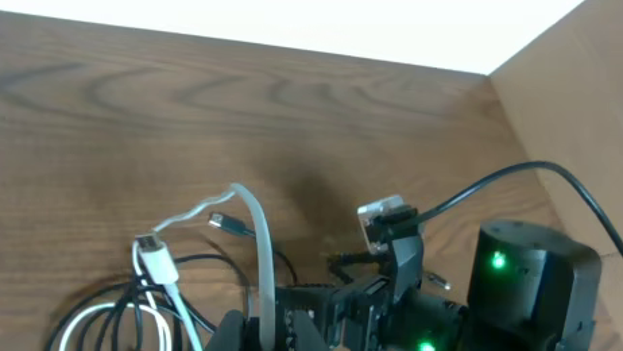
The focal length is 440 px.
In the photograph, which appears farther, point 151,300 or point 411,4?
point 411,4

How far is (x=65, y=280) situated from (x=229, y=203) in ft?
0.62

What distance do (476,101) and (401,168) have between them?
1.004ft

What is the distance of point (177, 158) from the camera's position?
0.49 m

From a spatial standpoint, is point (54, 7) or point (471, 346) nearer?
point (471, 346)

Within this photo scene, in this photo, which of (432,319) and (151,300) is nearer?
(432,319)

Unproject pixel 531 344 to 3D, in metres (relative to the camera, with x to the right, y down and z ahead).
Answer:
(0.136, 0.105, 0.283)

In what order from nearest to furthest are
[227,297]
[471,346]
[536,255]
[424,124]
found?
[536,255] < [471,346] < [227,297] < [424,124]

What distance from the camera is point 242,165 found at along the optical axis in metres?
0.53

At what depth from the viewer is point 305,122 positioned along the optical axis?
620 mm

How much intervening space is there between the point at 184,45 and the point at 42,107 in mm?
204

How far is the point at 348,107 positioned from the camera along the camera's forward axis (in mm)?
682

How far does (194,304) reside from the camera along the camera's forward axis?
1.398 ft

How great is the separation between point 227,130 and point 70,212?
0.21 m

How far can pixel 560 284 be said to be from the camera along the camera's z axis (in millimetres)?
268

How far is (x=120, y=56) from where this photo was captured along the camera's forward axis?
1.669ft

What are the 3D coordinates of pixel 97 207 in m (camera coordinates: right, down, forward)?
(-0.213, 0.032, 0.417)

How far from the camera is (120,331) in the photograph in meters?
0.38

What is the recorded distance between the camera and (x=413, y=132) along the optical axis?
2.421 ft

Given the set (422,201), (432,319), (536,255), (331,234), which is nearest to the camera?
(536,255)

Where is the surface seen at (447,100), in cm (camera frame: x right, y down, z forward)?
(24.6, -13.7, 83.6)

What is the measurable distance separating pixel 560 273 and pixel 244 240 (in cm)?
31.2

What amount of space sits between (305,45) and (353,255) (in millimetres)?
369
